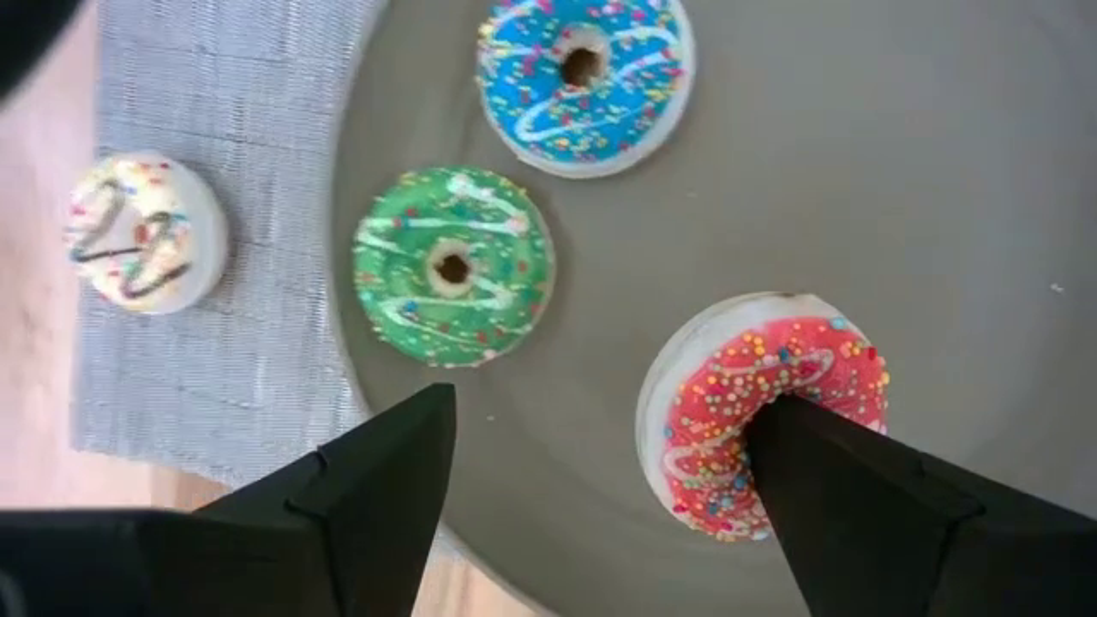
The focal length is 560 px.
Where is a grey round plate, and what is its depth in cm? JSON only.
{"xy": [960, 204], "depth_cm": 12.2}
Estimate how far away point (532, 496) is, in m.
0.15
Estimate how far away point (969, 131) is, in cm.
11.9
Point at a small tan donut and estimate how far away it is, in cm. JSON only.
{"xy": [144, 232], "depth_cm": 15.9}
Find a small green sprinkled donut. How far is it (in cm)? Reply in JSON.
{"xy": [449, 266], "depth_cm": 13.5}
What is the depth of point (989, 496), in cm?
6.1
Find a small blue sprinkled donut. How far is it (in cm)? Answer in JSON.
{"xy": [583, 81], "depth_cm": 12.7}
